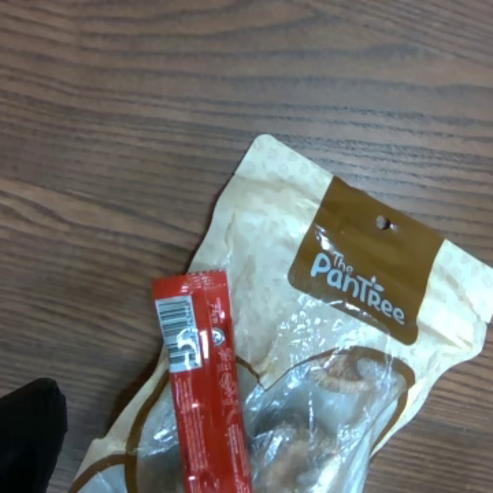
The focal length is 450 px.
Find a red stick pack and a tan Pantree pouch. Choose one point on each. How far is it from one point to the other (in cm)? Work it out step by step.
Red stick pack: at (192, 296), depth ≈ 19.9 cm
Tan Pantree pouch: at (366, 299), depth ≈ 20.7 cm
Offset in the image plane ≈ 7.9 cm
Depth offset = 20.7 - 19.9 = 0.8 cm
Distance = sqrt(offset in the image plane^2 + depth offset^2) = sqrt(7.9^2 + 0.8^2) = 7.9 cm
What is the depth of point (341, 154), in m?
0.230
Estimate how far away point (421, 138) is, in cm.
23.5
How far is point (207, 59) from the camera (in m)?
0.219
